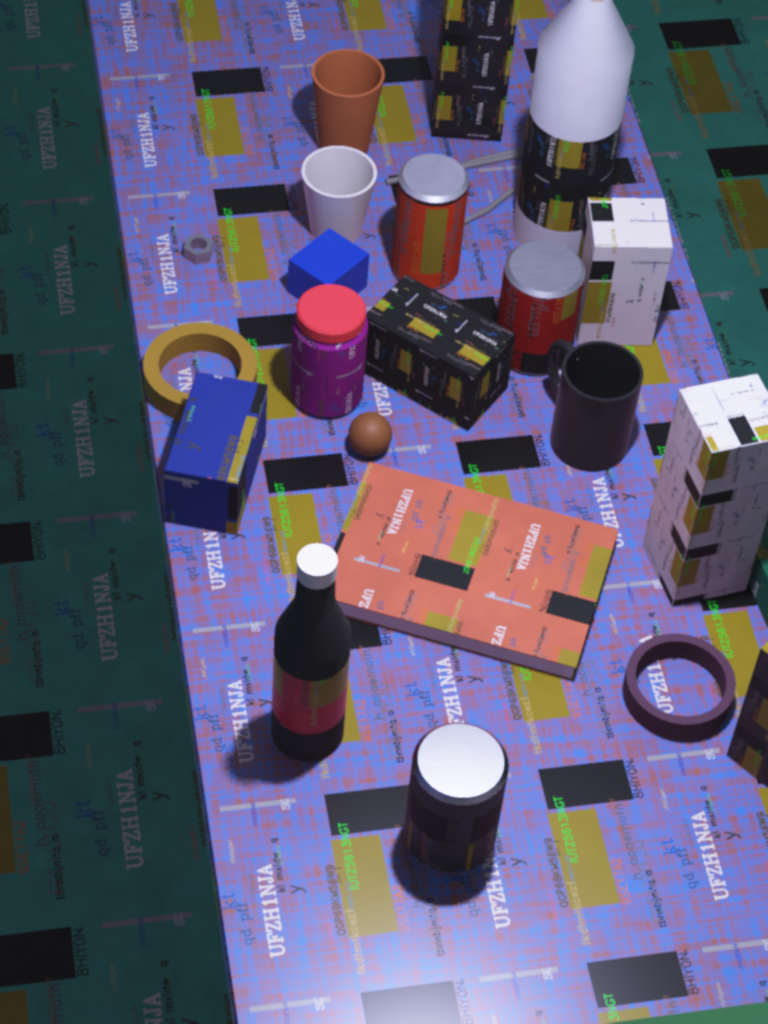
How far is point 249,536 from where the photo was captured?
6.635 feet

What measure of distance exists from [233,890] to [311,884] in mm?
61

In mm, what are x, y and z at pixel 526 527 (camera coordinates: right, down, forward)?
(125, 14, 2021)

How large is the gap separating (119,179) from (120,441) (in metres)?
0.94

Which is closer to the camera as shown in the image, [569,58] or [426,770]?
[426,770]

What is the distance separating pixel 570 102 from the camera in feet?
6.90

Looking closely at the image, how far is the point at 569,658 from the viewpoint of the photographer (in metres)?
1.94

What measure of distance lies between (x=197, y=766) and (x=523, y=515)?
37.3cm

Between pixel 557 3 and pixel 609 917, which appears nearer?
pixel 609 917

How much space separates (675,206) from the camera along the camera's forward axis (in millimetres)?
3561

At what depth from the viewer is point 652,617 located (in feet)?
6.54

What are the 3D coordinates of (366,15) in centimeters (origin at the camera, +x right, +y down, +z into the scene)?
(-1.9, -53.2, 247.5)

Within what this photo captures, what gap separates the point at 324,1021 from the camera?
1.74m

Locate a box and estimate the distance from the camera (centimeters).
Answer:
[438,352], 207.0 centimeters

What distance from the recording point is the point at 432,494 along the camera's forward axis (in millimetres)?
2038

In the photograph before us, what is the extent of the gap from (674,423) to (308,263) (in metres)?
0.44

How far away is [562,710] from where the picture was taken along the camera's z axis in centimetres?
192.7

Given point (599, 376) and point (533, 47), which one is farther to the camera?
point (533, 47)
